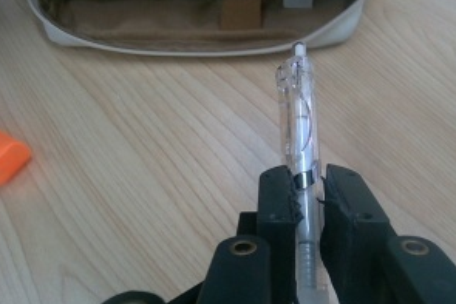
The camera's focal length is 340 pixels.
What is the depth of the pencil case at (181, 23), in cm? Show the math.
Actual size ≈ 19.6 cm
Endpoints: (42, 23), (357, 23)
Size in pixels = 357 - 42 = 315 px
Distance from the camera = focal length · actual size / size in pixels = 340 · 19.6 / 315 = 21.2 cm
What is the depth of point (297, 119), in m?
0.099
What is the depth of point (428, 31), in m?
0.204
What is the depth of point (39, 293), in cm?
14.5
